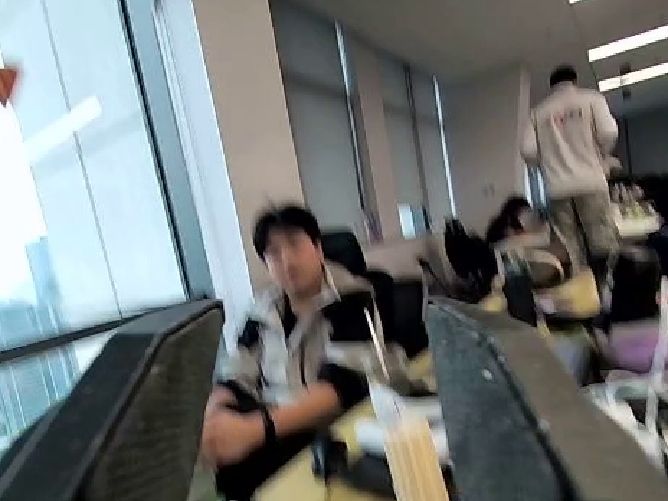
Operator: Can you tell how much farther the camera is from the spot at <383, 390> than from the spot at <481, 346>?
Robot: about 0.640 meters
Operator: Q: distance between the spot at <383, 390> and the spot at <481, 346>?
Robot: about 0.679 meters
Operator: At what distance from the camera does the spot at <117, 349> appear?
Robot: about 0.071 meters
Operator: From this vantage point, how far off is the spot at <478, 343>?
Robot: about 0.072 meters
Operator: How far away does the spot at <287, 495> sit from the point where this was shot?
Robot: about 0.639 meters
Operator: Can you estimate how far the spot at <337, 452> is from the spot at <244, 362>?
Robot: about 0.562 meters
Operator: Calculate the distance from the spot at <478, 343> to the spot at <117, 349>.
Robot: about 0.060 meters
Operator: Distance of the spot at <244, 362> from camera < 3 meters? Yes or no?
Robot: yes
